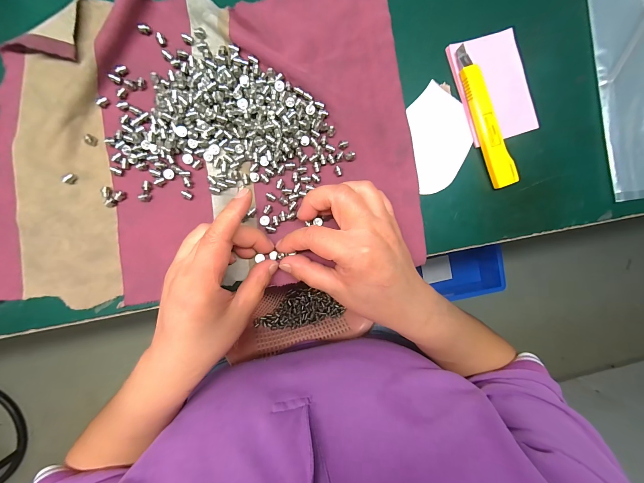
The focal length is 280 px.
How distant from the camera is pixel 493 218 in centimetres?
26.9

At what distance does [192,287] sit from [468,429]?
0.216 meters

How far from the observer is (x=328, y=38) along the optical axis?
25.2cm

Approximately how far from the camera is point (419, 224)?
258mm

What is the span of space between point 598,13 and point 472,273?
932 millimetres

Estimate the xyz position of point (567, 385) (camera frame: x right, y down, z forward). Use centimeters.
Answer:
(96.0, 56.1, 109.9)

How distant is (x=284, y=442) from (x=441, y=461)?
4.22 inches

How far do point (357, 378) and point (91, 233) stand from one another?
256mm

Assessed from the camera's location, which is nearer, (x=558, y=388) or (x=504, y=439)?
(x=504, y=439)

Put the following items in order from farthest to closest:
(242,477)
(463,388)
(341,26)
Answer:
(341,26) → (463,388) → (242,477)

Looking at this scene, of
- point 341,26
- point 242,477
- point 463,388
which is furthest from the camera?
point 341,26

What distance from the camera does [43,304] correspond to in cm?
23.7

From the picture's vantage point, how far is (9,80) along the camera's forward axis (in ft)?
0.748

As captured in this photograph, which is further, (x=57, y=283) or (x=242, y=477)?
(x=57, y=283)

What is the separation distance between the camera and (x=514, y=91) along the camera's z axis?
26.6 centimetres

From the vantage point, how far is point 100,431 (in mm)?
247

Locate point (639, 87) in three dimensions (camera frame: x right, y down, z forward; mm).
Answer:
(302, -147, 268)

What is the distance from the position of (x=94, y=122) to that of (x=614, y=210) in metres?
0.483

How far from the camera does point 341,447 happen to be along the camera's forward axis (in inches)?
7.80

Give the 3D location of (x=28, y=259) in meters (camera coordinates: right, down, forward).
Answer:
(-0.244, 0.015, 0.235)

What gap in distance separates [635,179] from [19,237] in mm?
561

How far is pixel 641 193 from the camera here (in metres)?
0.277
